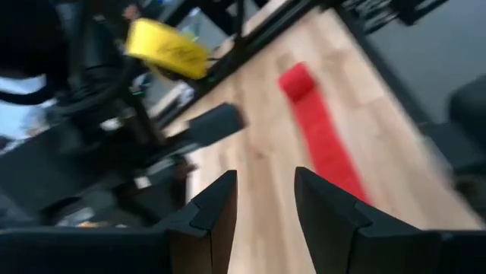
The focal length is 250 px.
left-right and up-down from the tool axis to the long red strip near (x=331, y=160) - right: 4in, down: 3in
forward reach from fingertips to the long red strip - 8in
